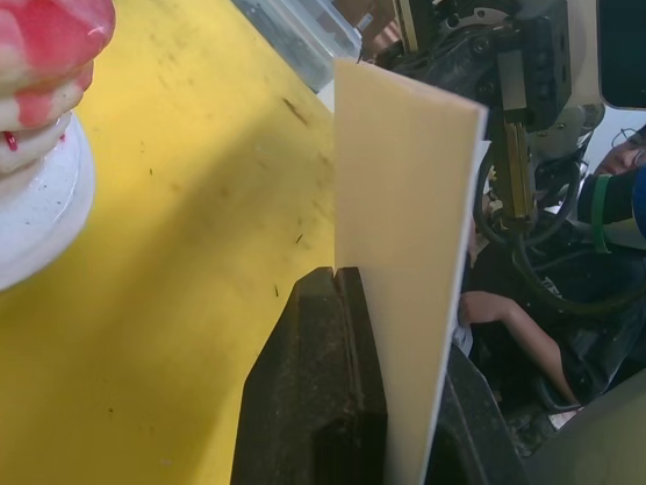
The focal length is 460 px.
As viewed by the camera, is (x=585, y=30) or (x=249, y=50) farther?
(x=249, y=50)

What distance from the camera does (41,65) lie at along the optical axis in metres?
0.096

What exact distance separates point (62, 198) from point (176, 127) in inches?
3.74

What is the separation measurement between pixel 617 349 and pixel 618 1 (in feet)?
3.359

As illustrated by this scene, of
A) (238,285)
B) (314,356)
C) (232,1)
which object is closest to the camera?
(314,356)

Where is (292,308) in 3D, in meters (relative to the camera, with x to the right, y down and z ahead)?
(-0.005, 0.011, 0.074)

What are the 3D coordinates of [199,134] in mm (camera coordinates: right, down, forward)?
(-64, -56, 234)

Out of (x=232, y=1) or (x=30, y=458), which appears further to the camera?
(x=232, y=1)

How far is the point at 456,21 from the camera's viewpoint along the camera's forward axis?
16.9 centimetres

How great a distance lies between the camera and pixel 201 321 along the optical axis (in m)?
0.164

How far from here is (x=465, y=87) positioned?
0.149 meters

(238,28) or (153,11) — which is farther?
(238,28)

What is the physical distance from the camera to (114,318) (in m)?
0.138

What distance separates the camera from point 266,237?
0.744ft

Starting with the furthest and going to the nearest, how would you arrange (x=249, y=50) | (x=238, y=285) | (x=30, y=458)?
1. (x=249, y=50)
2. (x=238, y=285)
3. (x=30, y=458)

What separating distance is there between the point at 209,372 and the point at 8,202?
8.0 centimetres

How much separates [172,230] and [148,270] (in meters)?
0.025

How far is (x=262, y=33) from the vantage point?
45.2cm

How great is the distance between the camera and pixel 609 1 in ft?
0.453

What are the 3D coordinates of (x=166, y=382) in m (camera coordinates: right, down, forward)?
(-0.048, 0.043, 0.139)

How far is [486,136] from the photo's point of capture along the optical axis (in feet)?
0.548

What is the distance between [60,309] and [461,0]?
0.556ft
